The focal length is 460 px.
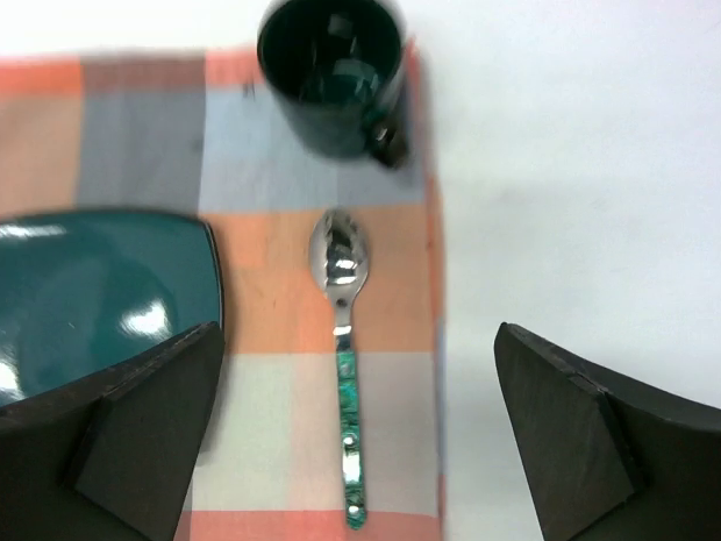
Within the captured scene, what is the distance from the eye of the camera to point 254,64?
363 mm

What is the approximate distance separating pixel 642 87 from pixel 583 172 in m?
0.084

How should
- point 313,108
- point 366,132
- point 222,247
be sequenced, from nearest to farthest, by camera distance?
1. point 313,108
2. point 366,132
3. point 222,247

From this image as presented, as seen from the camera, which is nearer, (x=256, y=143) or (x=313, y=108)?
(x=313, y=108)

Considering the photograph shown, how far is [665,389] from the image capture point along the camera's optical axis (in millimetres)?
306

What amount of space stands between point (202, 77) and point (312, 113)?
0.475 feet

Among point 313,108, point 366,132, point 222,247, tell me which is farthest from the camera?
point 222,247

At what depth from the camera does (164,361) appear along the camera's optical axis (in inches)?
4.24

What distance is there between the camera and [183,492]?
120mm

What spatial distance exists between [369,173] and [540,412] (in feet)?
0.841

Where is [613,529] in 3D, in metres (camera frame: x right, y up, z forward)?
(0.044, -0.045, 0.080)

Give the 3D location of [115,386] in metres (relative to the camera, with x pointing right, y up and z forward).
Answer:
(-0.049, -0.023, 0.090)

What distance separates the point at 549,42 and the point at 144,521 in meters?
0.397

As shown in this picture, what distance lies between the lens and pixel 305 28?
0.992 ft

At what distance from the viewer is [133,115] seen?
36.1 cm

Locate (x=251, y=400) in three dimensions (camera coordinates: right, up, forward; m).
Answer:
(-0.076, -0.091, 0.319)

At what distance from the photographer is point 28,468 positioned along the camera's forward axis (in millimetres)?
64

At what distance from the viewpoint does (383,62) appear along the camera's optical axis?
1.037 ft

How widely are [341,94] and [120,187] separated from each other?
18.5 cm

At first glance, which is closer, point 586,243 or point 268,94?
point 586,243

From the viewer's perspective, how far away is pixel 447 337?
12.58 inches

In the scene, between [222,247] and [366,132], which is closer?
[366,132]

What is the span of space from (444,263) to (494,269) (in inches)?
1.39
